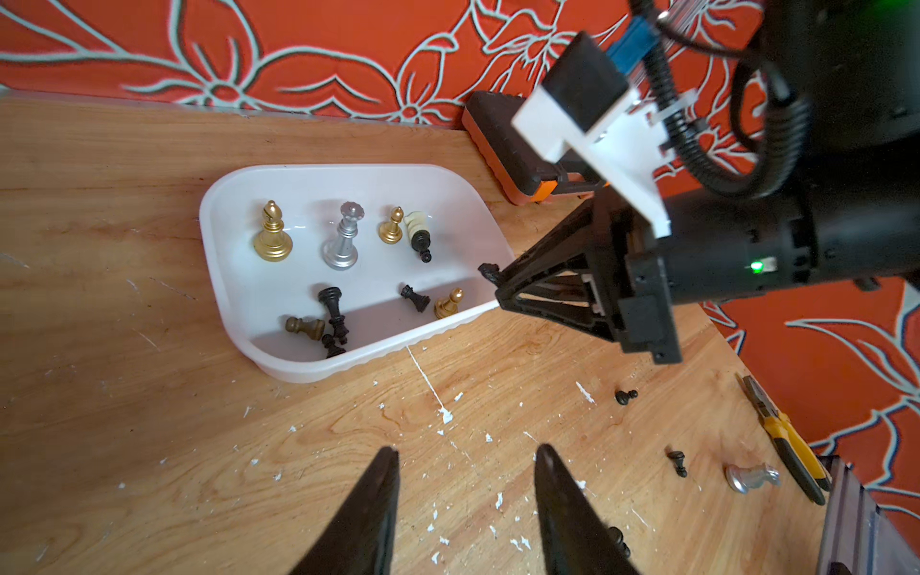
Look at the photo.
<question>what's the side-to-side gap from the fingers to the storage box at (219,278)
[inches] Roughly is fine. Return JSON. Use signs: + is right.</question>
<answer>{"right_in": -6}</answer>
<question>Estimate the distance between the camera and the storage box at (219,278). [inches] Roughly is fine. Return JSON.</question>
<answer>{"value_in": 8}</answer>
